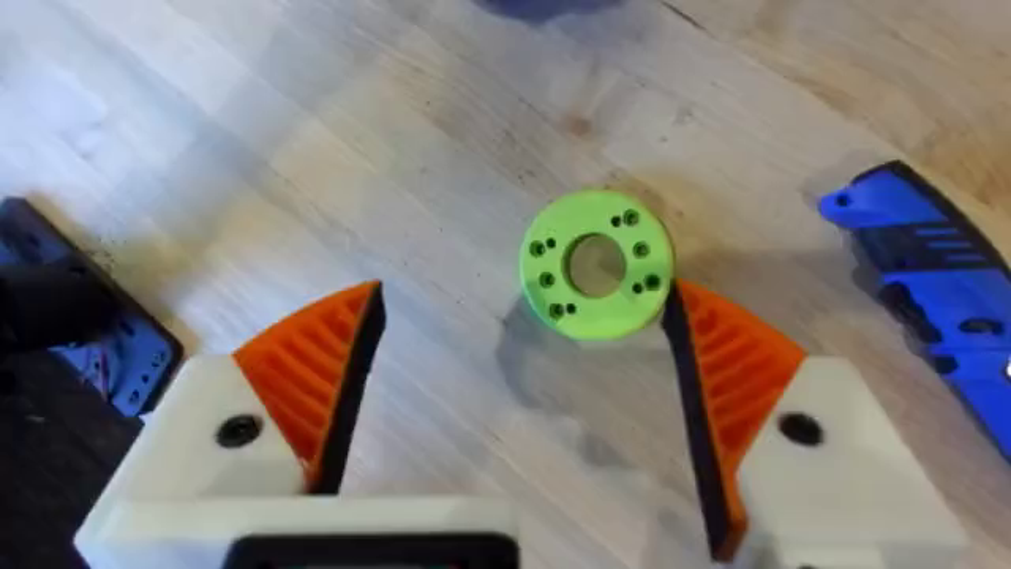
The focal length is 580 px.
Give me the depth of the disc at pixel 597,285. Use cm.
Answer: The disc at pixel 597,285 sits about 34.9 centimetres away.
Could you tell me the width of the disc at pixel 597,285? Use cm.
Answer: 8.8 centimetres wide.
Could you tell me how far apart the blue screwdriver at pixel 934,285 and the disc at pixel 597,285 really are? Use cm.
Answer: I get 16.8 centimetres.
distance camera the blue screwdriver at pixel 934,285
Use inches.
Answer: The blue screwdriver at pixel 934,285 sits about 11.1 inches away.
